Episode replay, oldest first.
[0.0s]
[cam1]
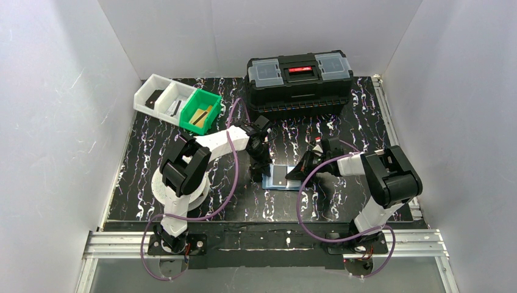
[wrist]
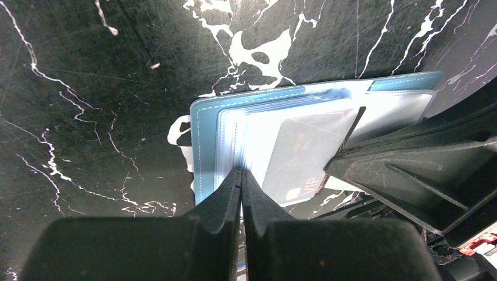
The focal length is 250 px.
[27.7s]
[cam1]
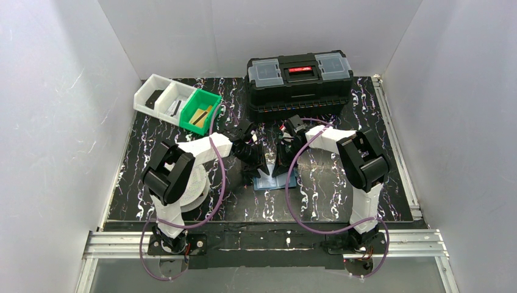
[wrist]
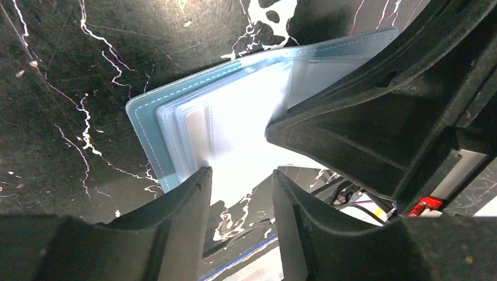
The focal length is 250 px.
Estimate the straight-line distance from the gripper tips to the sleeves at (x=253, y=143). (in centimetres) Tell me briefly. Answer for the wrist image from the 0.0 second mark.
Distance from the fingertips to the sleeves at (x=253, y=143): 2.5 cm.
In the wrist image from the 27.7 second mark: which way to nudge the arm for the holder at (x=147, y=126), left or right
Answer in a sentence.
Compared with the jaws, the holder at (x=147, y=126) is off to the left.
